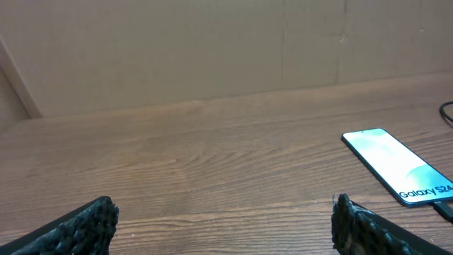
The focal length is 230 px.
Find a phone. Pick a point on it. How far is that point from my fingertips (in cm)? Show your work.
Where the fingertips would meet: pixel (224, 209), depth ≈ 9.5 cm
Phone: pixel (419, 186), depth ≈ 28.6 cm
Forward = object depth − fingertip depth = 28.6 − 9.5 = 19.1 cm
Right of the fingertips ≈ 24.3 cm
Down from the fingertips ≈ 4.0 cm
Straight-line distance = √(forward² + right² + down²) = √(19.1² + 24.3² + 4.0²) = 31.2 cm
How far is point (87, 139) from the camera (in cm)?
50.9
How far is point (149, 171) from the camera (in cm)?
38.5
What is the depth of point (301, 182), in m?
0.327
